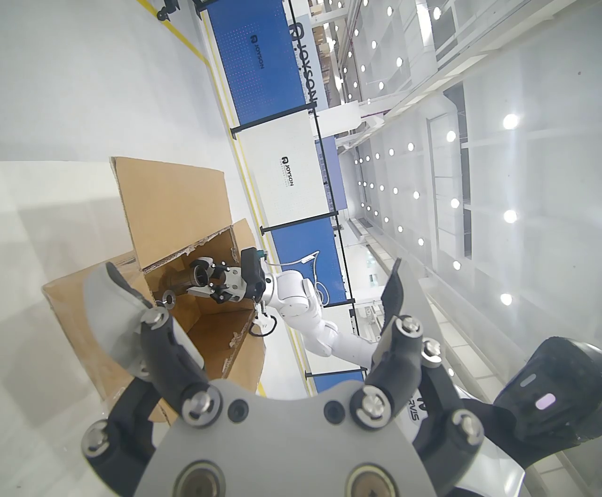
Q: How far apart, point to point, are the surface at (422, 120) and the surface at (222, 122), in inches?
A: Approx. 208.8 in.
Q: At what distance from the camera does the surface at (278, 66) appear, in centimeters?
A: Approx. 266.7 cm.
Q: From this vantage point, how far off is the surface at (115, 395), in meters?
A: Approx. 0.311 m.
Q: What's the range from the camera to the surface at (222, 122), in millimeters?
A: Approx. 2766 mm.
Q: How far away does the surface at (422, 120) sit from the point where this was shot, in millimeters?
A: Approx. 5498 mm.
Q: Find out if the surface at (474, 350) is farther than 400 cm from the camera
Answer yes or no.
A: Yes.
